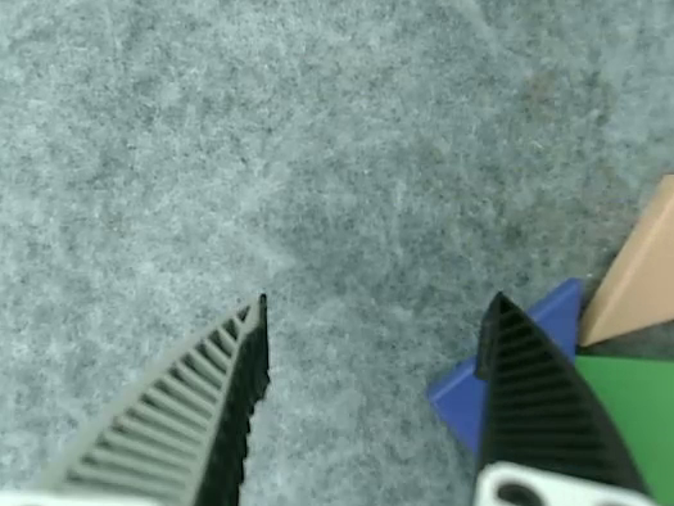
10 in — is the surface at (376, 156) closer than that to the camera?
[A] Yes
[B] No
[A]

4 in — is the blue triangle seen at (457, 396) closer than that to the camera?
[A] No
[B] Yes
[A]

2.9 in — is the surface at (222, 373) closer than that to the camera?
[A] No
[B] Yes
[A]

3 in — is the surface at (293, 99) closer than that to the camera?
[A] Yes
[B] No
[B]

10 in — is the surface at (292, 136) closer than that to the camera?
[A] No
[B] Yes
[B]

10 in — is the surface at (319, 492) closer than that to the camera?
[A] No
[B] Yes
[B]

